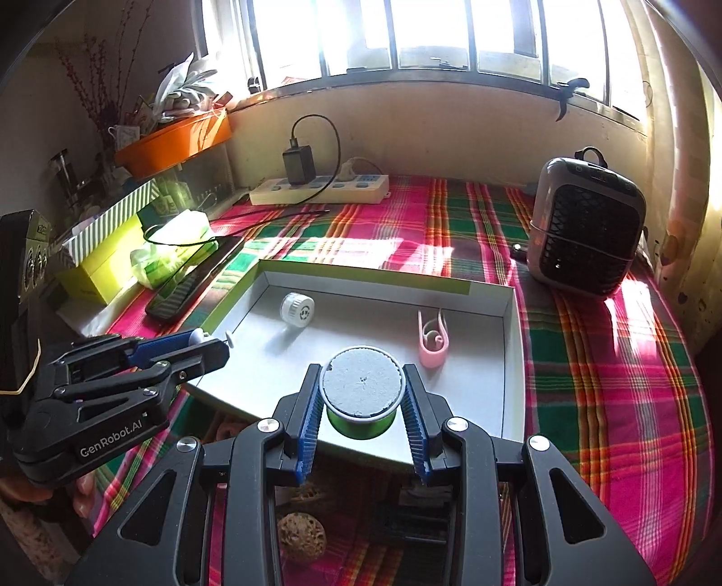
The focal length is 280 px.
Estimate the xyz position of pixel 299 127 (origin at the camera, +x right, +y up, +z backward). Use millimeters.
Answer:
(-119, 353, -471)

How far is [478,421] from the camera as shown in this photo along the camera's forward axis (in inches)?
6.28

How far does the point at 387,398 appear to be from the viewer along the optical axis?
99mm

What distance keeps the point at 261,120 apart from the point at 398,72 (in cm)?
29.9

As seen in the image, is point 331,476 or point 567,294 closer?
point 331,476

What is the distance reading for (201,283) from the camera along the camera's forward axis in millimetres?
294

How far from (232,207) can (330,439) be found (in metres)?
0.497

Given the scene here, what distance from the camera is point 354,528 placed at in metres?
0.121

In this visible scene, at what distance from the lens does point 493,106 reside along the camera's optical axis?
348 millimetres

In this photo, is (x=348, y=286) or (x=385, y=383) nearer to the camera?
(x=385, y=383)

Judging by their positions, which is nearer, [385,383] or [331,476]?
[385,383]

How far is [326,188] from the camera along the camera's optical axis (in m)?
0.415

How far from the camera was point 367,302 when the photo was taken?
25.0cm

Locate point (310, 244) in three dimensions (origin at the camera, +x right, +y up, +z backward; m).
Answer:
(-0.060, 0.073, -0.339)

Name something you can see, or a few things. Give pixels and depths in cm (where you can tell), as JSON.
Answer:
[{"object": "yellow box", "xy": [99, 266]}, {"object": "walnut", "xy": [301, 537], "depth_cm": 10.0}, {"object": "roll", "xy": [297, 309], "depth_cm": 22.3}, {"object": "small heater", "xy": [585, 230], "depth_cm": 17.9}, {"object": "clip", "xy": [433, 343], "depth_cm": 19.9}]

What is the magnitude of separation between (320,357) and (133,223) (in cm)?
42.9

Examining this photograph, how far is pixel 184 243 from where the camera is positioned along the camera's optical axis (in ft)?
1.107

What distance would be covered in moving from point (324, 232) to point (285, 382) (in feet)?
0.718
